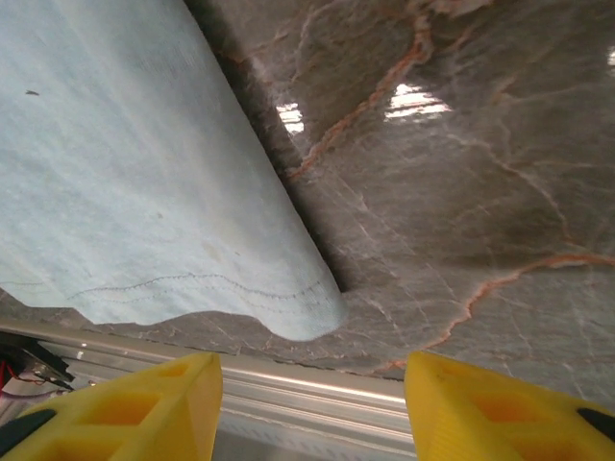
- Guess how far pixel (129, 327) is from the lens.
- 23 cm.
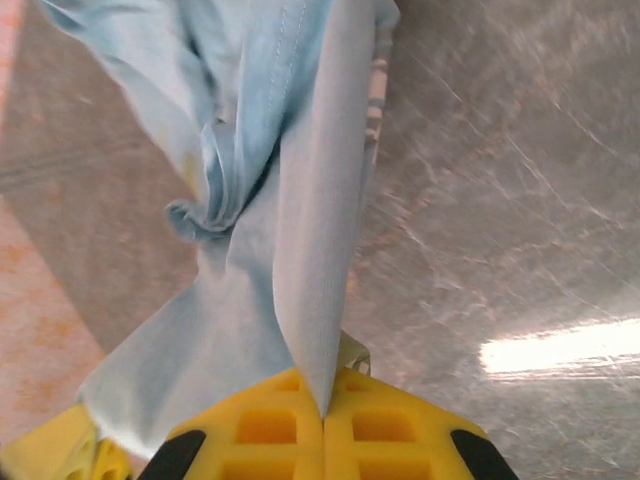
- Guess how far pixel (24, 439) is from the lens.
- 19 cm.
